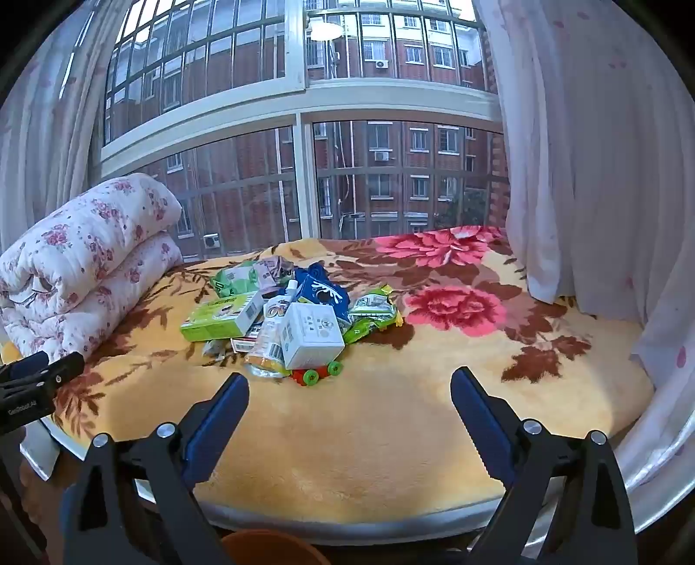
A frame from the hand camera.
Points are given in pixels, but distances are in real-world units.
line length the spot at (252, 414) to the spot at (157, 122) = 87.8 centimetres
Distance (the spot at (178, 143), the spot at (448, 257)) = 87.6 centimetres
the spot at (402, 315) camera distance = 47.8 centimetres
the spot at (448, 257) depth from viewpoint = 67.7 centimetres
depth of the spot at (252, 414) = 27.1 centimetres
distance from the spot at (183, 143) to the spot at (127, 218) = 30.6 centimetres
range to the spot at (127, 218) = 47.3 centimetres
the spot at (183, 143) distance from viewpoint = 59.5 centimetres
